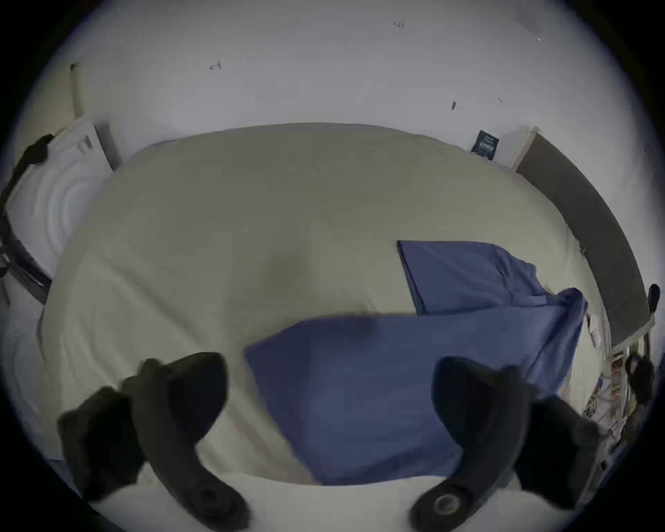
Of the spot at [304, 123] and the spot at [366, 175], nearest the camera position is the spot at [366, 175].
Between the spot at [423, 133] and the spot at [366, 151], the one that lies farther from the camera is the spot at [423, 133].
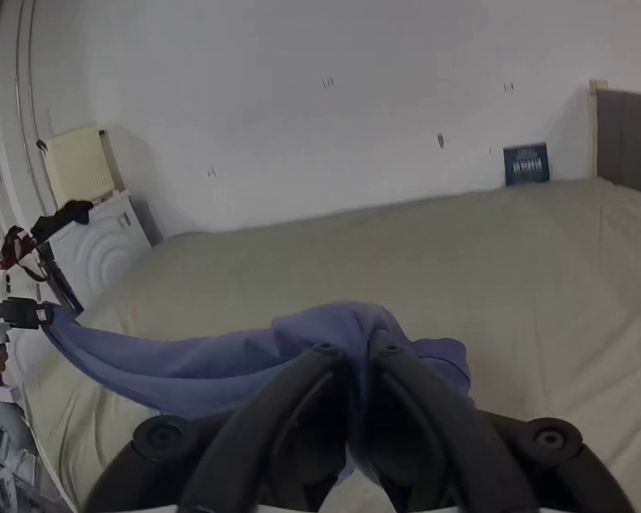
Of the spot at [329, 246] and the spot at [259, 186], nearest the camera position is the spot at [329, 246].
Between the spot at [340, 157] and the spot at [594, 199], the one that lies farther from the camera is the spot at [340, 157].
